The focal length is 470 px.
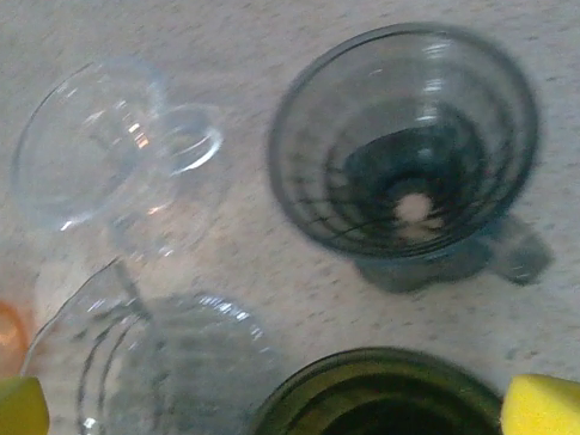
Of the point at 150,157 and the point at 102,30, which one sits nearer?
the point at 150,157

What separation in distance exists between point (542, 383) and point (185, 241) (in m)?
0.246

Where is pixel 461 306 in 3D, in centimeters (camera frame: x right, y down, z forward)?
(8.4, 4.4, 23.3)

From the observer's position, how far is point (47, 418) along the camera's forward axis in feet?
0.302

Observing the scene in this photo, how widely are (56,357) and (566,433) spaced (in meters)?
0.192

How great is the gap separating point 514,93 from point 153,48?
298 millimetres

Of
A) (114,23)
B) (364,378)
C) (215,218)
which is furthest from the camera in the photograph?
(114,23)

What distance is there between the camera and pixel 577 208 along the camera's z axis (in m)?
0.231

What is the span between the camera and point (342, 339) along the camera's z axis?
0.247 m

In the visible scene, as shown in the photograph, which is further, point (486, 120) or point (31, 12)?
point (31, 12)

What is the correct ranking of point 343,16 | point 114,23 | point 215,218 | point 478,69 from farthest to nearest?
point 114,23 → point 343,16 → point 215,218 → point 478,69

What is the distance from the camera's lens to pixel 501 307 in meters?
0.227

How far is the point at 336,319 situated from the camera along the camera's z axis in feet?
0.826

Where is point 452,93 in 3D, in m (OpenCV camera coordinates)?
(0.067, -0.051, 0.197)

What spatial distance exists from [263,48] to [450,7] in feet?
0.413

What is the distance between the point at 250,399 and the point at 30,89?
0.355 metres

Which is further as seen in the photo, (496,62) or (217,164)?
(217,164)

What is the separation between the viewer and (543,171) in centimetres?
24.3

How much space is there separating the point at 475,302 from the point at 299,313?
0.296ft

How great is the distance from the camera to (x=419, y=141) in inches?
9.31

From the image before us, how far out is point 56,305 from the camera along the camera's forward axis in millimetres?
322

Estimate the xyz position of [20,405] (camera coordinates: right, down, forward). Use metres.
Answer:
(-0.049, 0.035, 0.082)

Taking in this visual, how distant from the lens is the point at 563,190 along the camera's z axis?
0.236 metres
